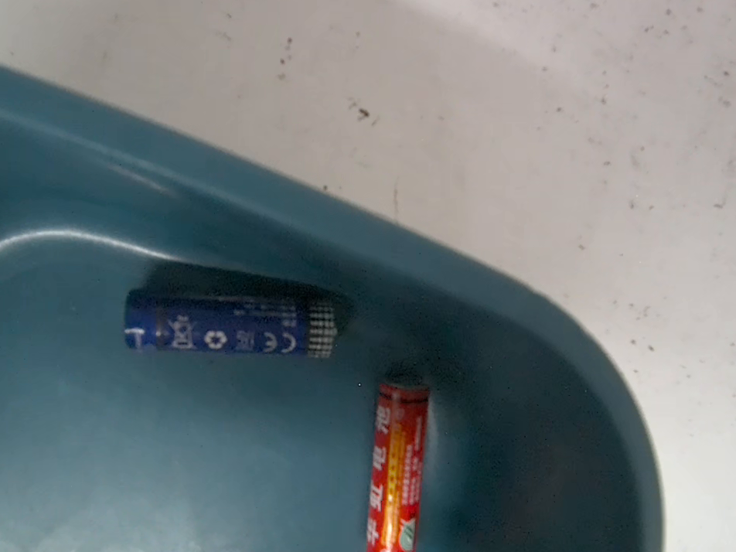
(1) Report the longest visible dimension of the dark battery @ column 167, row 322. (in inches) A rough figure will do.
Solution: Around 2 inches long.
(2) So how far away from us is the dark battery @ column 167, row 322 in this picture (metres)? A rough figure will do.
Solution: Roughly 0.12 metres.
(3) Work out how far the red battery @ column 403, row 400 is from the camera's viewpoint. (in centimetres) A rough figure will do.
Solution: Estimated at 14 centimetres.
